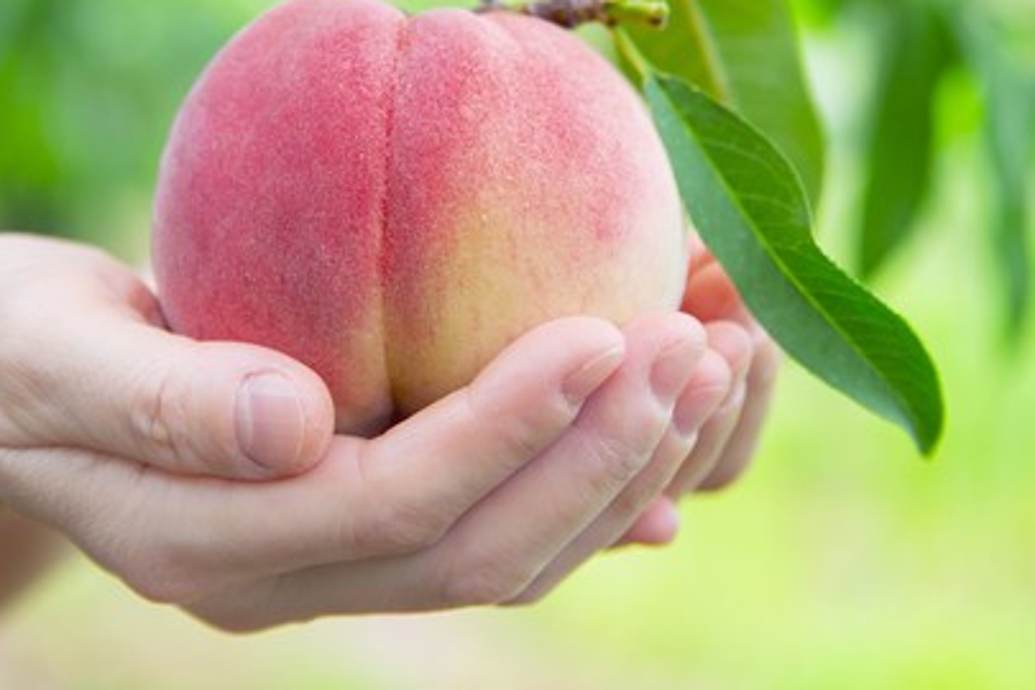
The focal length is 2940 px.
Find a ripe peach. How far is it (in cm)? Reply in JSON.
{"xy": [410, 195], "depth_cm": 47.2}
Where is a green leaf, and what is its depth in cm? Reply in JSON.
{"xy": [790, 261], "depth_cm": 47.1}
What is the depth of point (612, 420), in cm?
44.1
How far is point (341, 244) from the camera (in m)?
0.471
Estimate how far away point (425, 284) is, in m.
0.469
